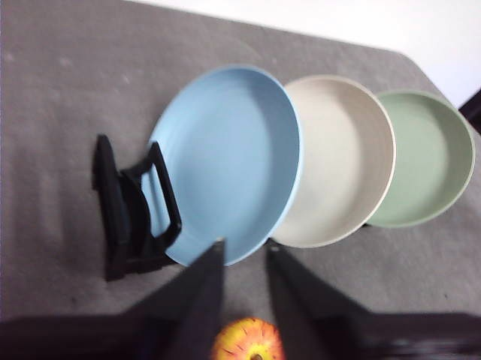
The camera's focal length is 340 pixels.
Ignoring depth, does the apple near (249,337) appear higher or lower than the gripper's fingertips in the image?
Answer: lower
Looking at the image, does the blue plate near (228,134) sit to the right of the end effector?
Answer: no
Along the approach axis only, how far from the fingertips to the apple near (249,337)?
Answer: approx. 10.7 cm
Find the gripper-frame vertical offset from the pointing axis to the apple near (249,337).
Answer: down by 15.2 cm
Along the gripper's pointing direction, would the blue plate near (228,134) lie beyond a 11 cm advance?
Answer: yes
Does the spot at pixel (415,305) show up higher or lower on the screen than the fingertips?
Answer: lower
